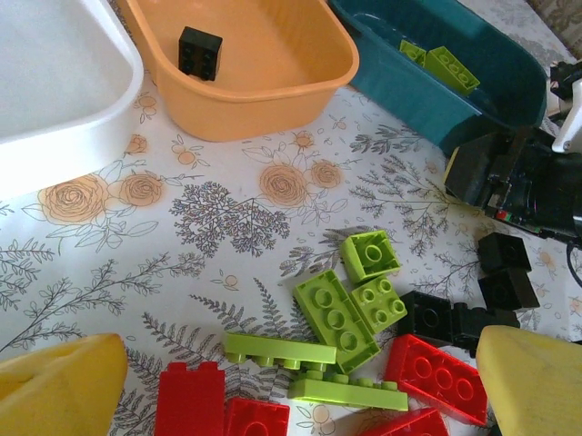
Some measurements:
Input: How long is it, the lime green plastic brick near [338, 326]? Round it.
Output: about 6 cm
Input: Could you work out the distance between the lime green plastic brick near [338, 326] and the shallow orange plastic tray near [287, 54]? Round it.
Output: about 27 cm
